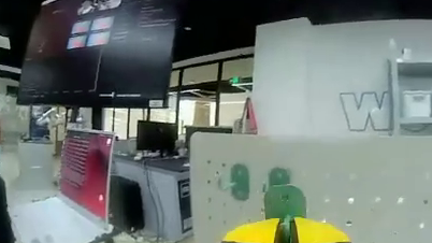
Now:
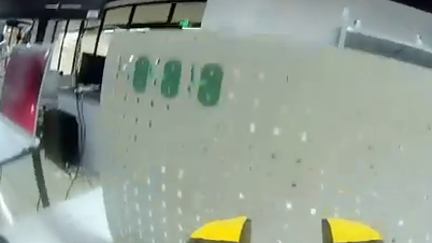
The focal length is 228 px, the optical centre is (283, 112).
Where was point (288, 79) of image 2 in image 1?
[405, 180]
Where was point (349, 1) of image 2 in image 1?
[393, 30]
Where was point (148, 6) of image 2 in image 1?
[196, 68]
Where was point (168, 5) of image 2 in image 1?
[215, 65]
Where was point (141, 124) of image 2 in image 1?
hidden
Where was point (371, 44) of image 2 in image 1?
[423, 70]
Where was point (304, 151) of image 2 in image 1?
[421, 240]
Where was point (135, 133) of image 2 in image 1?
hidden
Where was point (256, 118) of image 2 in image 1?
[376, 221]
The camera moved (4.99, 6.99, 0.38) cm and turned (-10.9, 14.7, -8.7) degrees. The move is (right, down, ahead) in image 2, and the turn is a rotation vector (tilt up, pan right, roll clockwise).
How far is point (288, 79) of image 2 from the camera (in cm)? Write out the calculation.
Same point in image 1: (405, 180)
Lens distortion: too large to triangulate
Depth: about 21.4 cm
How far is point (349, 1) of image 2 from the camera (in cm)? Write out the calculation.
Same point in image 1: (393, 30)
Lens distortion: too large to triangulate
Depth: about 256.3 cm
